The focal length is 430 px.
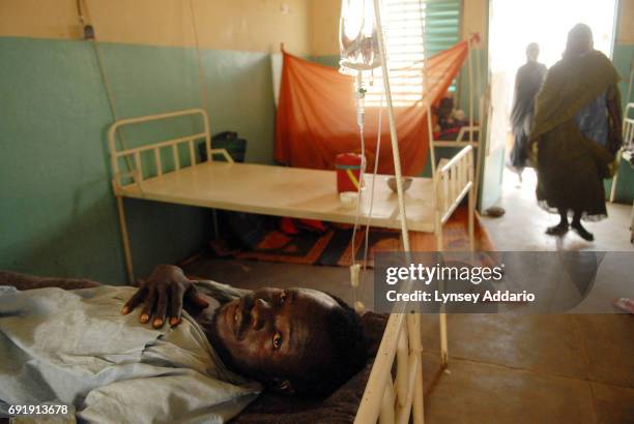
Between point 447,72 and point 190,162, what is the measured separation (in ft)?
6.61

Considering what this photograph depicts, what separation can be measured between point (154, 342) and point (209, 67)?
258 cm

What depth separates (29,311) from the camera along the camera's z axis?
106 cm

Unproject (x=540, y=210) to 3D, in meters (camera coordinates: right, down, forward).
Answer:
(2.04, -0.01, 3.96)

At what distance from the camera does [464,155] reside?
2199 mm

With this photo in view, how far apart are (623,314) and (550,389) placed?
0.85 m

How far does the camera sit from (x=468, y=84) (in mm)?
4031

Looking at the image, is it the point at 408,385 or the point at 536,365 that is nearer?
the point at 408,385

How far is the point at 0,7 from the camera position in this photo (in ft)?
6.10

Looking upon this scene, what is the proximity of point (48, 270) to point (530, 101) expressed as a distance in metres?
3.97

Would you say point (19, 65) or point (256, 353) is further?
point (19, 65)

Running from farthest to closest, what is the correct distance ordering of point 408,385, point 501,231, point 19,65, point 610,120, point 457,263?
point 501,231 → point 610,120 → point 457,263 → point 19,65 → point 408,385

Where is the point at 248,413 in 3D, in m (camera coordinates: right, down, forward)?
(-0.17, 0.49, 1.05)

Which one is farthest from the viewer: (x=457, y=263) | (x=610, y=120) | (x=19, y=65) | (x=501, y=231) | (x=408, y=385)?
(x=501, y=231)

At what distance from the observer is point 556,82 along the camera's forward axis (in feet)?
9.59

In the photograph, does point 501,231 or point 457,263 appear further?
point 501,231

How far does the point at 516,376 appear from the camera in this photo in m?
1.90

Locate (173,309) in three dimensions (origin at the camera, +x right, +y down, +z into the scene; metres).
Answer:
(-0.38, 0.26, 1.14)

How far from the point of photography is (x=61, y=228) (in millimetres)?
2242

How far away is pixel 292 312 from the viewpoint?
101cm

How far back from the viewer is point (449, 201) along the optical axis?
195 centimetres

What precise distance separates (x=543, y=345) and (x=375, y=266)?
1056 mm

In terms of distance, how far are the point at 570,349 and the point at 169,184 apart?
2.32 m
